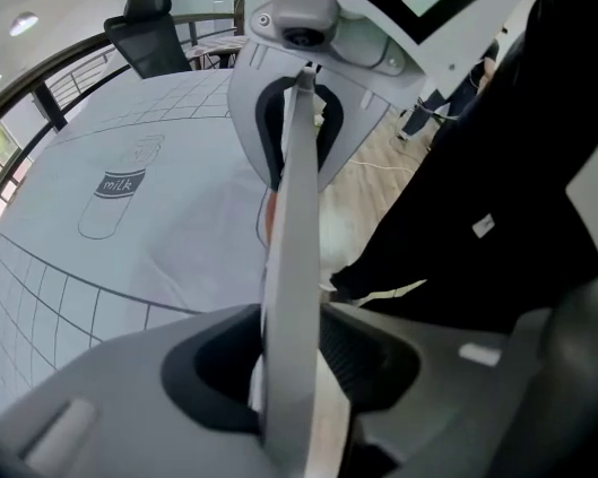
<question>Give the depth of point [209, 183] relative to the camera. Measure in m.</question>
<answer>0.173 metres</answer>
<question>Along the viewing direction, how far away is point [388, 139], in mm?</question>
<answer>1677 millimetres</answer>
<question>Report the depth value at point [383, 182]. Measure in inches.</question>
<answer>52.4 inches</answer>
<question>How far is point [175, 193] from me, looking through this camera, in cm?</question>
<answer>16.1 centimetres</answer>
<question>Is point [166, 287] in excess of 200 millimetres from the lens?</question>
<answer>nope</answer>
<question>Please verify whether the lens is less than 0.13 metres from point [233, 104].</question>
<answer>yep</answer>
